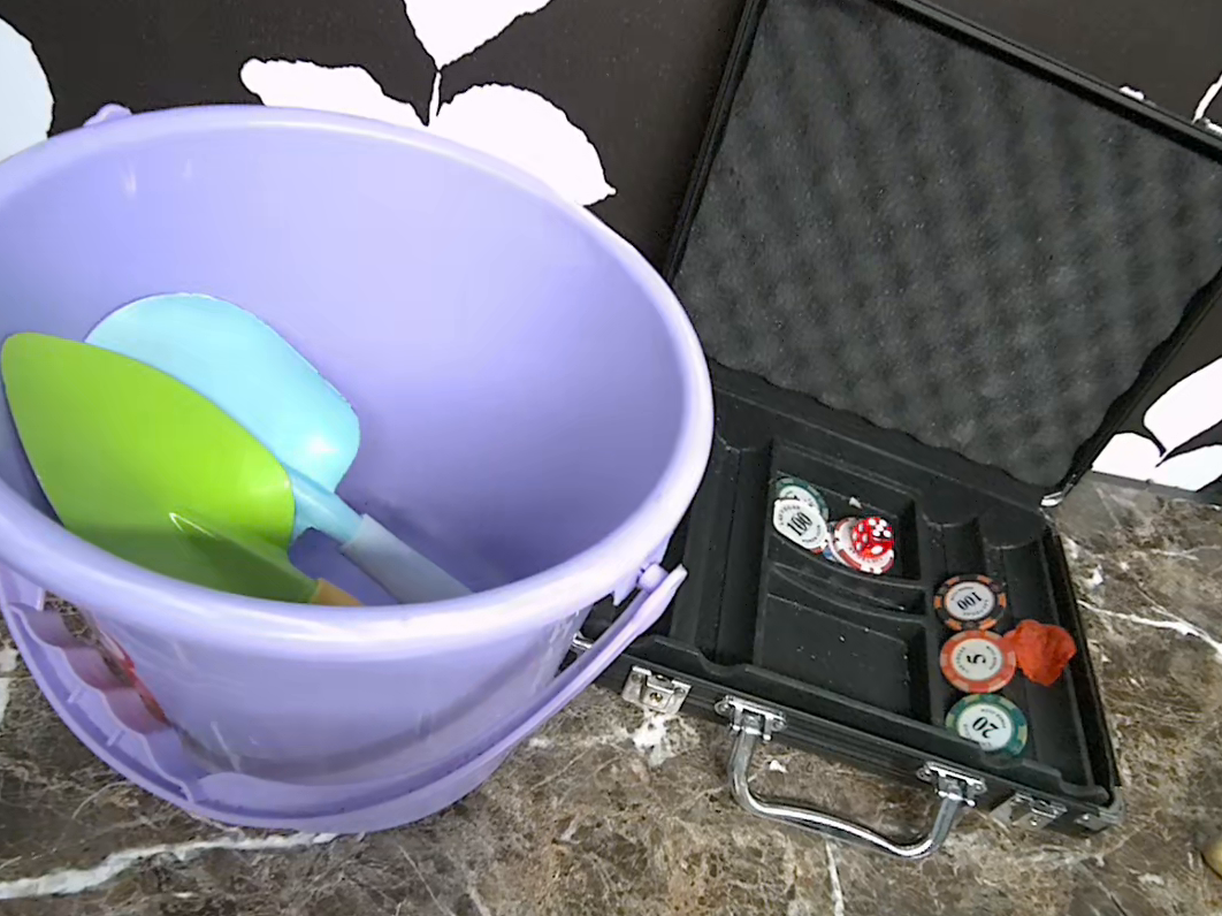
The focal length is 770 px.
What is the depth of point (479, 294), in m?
0.309
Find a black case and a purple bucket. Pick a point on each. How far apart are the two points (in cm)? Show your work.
Black case: at (961, 238), depth ≈ 43.7 cm
Purple bucket: at (501, 340), depth ≈ 31.7 cm
Difference across the image ≈ 24.9 cm
Depth difference = 43.7 - 31.7 = 12.0 cm
Straight-line distance = √(difference across the image² + depth difference²) = √(24.9² + 12.0²) = 27.6 cm
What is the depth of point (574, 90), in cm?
42.3
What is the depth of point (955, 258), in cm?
44.4
